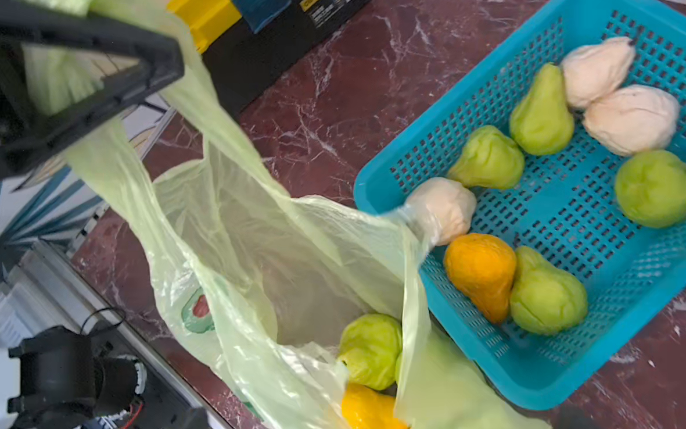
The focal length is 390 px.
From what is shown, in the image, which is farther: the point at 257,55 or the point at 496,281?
the point at 257,55

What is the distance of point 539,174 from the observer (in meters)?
0.448

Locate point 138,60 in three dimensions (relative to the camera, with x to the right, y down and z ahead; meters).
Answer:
(-0.085, -0.061, 0.172)

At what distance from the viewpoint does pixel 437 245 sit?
43.3 centimetres

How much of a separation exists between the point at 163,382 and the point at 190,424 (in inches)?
19.83

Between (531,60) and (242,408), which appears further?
(242,408)

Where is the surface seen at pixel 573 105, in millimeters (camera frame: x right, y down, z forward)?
(262, -115, 419)

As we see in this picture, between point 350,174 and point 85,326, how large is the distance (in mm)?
431

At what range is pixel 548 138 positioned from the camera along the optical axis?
1.342 ft

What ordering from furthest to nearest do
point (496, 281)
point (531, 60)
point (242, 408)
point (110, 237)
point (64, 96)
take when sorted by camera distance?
point (110, 237) → point (242, 408) → point (531, 60) → point (496, 281) → point (64, 96)

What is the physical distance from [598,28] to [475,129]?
172 mm

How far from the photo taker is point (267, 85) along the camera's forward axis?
63.5cm

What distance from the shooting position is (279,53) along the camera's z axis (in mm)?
601

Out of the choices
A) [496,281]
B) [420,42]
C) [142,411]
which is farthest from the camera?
[420,42]

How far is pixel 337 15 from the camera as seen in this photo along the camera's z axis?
0.614 m

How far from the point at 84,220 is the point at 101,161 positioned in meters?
0.629

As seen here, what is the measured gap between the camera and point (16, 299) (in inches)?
26.20

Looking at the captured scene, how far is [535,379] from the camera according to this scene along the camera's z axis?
320mm

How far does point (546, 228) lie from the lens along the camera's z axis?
427mm

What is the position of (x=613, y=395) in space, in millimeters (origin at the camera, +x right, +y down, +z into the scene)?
(264, 164, 362)

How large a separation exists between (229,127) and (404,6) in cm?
49.1

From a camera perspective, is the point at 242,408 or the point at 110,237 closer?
the point at 242,408

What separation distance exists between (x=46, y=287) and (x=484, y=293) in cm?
65.6
